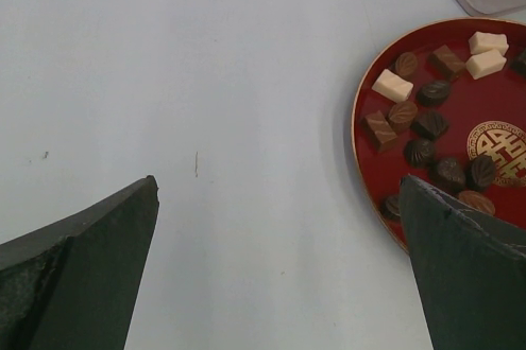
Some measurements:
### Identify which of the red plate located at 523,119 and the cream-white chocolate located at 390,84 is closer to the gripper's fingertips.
cream-white chocolate

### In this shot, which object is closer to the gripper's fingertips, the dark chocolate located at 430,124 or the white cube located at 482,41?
dark chocolate

